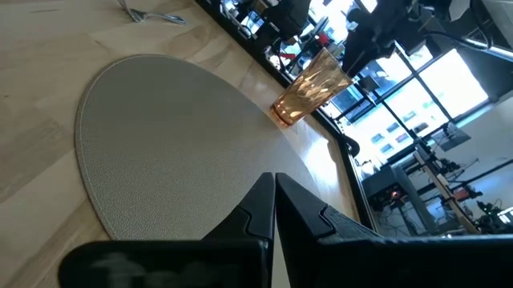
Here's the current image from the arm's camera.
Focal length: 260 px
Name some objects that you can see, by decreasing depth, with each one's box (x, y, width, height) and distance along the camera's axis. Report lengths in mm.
silver fork: [118, 0, 68, 26]; 394 mm
gray round placemat: [75, 55, 242, 184]; 268 mm

